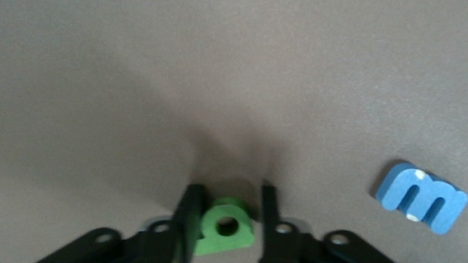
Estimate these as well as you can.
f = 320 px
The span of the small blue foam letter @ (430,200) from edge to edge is 2.4 centimeters.
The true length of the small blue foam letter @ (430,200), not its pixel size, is 3.8 centimeters.
